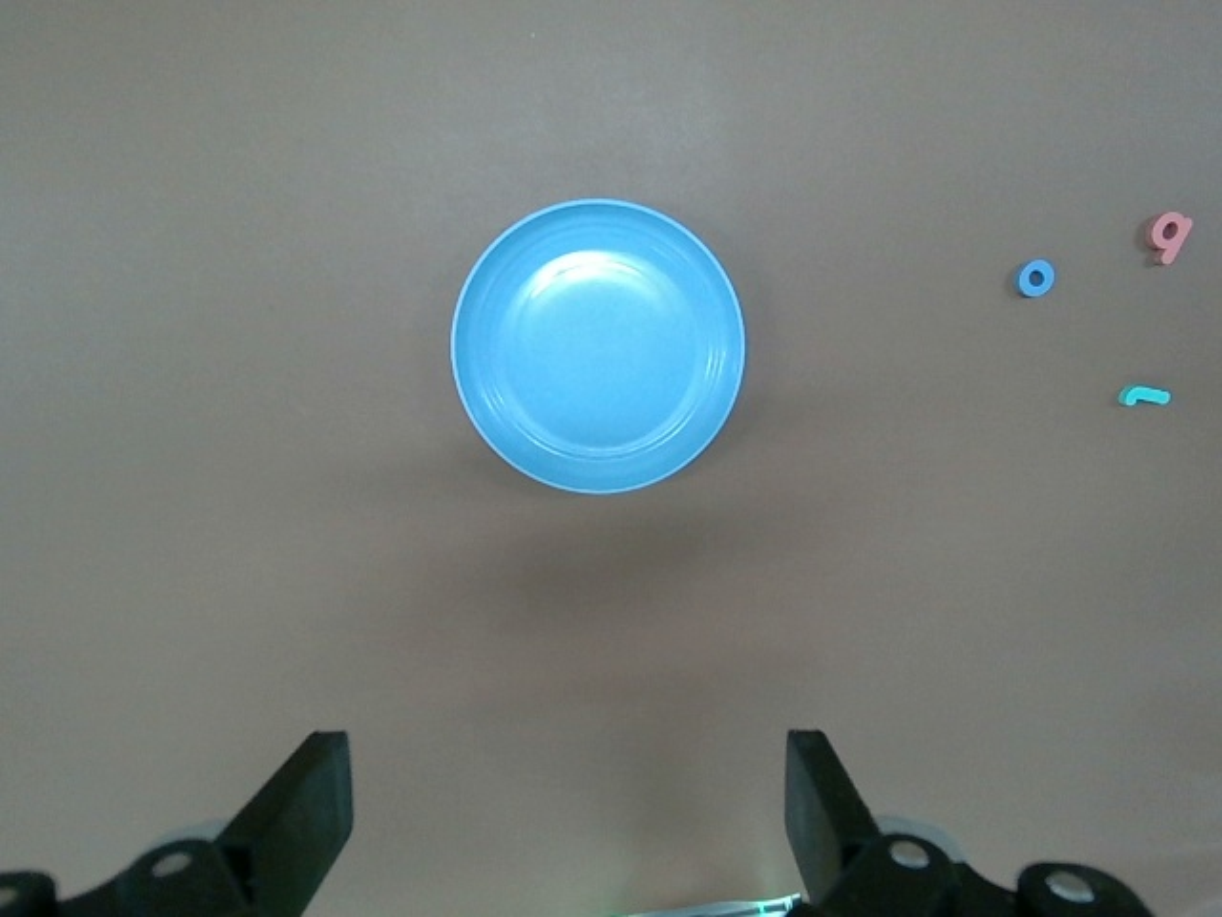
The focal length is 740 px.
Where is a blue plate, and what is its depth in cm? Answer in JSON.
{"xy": [600, 342], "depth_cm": 51.3}
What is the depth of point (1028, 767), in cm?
61.5
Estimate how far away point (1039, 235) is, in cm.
51.0
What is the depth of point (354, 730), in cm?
58.8
